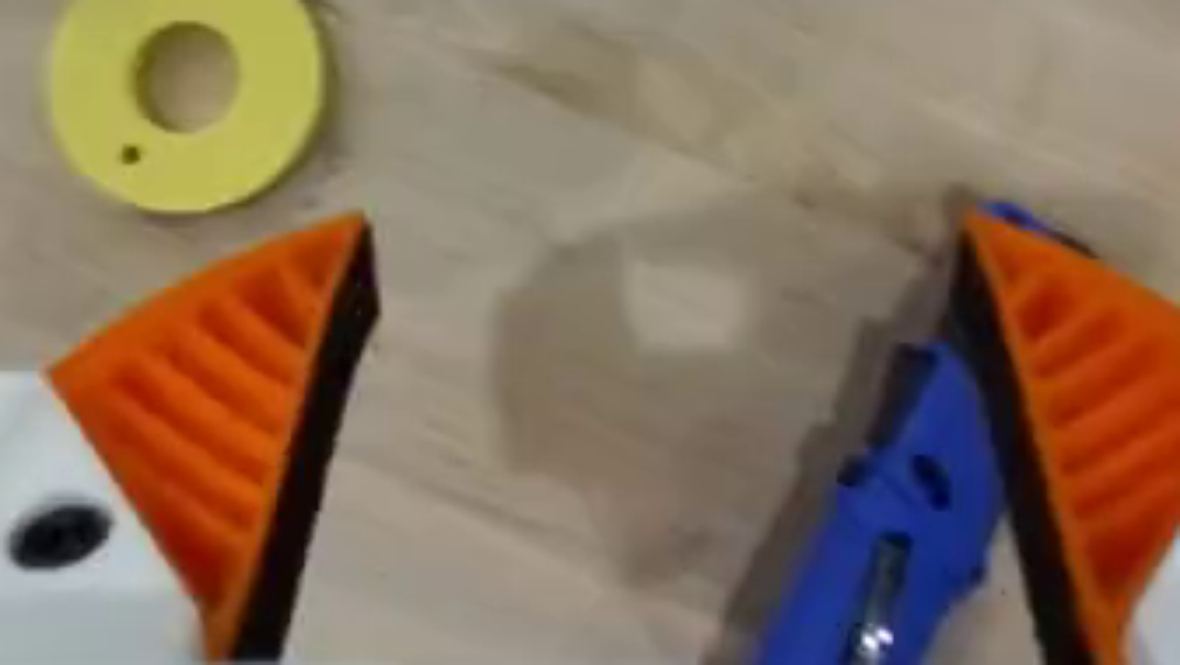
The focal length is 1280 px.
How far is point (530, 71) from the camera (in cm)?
43.9
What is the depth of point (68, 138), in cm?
41.7
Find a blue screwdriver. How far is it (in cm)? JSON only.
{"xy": [898, 554], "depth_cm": 38.9}
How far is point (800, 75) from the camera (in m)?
0.441
